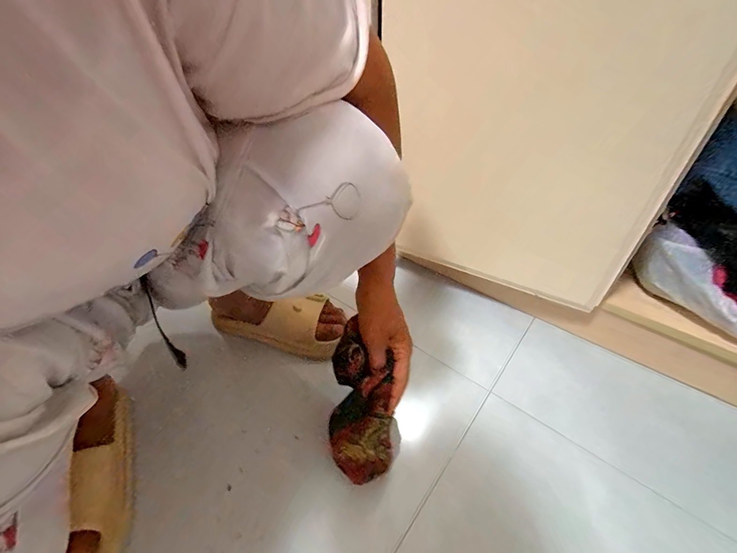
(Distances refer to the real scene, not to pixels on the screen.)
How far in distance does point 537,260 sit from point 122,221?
52.7 centimetres

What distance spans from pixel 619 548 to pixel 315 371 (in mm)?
448

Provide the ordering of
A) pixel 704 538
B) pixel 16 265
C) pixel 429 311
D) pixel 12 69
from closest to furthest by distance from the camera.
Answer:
pixel 12 69
pixel 16 265
pixel 704 538
pixel 429 311

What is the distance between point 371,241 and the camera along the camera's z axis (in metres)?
0.28

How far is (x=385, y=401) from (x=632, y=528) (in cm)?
33.4

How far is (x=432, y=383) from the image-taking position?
554mm

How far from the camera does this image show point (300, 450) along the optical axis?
1.585ft

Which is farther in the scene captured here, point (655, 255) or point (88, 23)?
point (655, 255)

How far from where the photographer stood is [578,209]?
1.500 feet

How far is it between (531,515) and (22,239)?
557 millimetres

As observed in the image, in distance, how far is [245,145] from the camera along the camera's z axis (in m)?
0.23

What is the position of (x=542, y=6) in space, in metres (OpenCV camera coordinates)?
(0.138, -0.214, 0.277)

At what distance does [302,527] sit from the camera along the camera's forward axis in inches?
16.43

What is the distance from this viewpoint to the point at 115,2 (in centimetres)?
14.6

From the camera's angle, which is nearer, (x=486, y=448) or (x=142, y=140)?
(x=142, y=140)

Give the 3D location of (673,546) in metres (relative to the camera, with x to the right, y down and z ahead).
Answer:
(0.352, 0.312, 0.404)

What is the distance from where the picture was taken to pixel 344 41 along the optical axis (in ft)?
0.81

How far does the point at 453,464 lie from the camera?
0.48 m

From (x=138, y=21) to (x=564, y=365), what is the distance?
2.283 feet

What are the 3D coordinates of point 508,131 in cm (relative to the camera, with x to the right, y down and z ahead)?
(18.2, -18.8, 45.6)

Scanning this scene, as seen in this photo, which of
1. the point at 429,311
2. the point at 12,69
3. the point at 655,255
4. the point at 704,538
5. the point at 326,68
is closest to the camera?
the point at 12,69

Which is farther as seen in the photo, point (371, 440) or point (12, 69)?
point (371, 440)

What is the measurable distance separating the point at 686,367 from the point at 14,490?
0.76 metres
